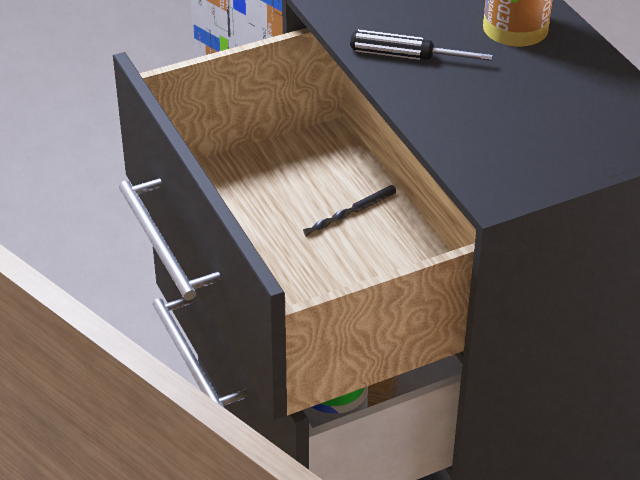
<question>What's the 3D distance the screwdriver at (403, 46) to point (572, 163)? Tell me briefly.</question>
<answer>About 0.6 feet apart.</answer>
<question>Camera distance of the screwdriver at (403, 46)? Answer in a sentence.</question>
<answer>It's about 4.2 feet away.</answer>
<question>Report the point-to-point distance between point (277, 301) and point (551, 230). Answer in a sentence.</question>
<answer>It comes to 0.8 feet.</answer>
<question>So how far away from us is point (611, 362) in this picture? Answer in a sentence.</question>
<answer>That's 4.4 feet.</answer>
